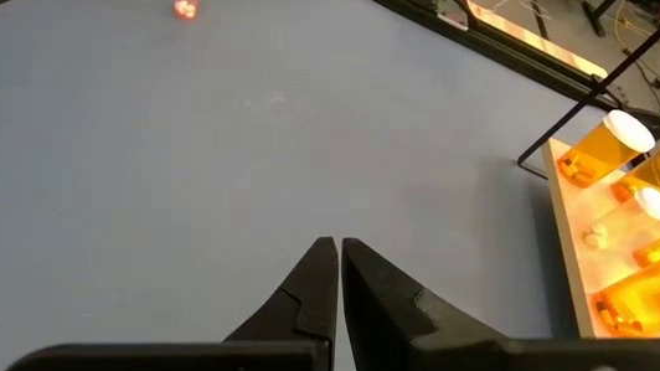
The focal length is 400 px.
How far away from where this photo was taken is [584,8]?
3961 mm

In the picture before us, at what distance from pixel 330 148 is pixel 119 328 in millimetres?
224

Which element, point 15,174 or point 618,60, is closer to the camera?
point 15,174

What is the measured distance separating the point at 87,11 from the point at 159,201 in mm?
219

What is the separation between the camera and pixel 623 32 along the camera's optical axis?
384.3cm

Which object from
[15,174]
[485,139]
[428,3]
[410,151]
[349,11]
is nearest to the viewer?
[15,174]

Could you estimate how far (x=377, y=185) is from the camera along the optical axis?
36.3cm

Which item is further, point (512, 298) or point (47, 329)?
point (512, 298)

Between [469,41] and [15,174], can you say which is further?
[469,41]

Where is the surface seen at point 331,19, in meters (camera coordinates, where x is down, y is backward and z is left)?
(-0.211, -0.517, -0.001)

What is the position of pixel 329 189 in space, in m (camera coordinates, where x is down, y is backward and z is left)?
(0.003, -0.340, 0.001)

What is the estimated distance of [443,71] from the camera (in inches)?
21.30

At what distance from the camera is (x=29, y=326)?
201 millimetres

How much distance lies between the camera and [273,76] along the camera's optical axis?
40.3cm

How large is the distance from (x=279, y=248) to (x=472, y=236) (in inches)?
7.19

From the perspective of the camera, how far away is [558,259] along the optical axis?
0.39 m

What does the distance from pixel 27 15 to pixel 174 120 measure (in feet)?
0.53

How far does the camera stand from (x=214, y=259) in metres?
0.26

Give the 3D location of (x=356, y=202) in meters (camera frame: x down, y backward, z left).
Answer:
(0.015, -0.341, -0.022)

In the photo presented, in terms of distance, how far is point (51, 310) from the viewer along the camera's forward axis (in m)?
0.21

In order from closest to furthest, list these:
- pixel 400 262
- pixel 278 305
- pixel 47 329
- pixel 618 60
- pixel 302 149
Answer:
pixel 278 305 → pixel 47 329 → pixel 400 262 → pixel 302 149 → pixel 618 60

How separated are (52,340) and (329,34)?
419 mm

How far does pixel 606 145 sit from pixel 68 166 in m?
0.44
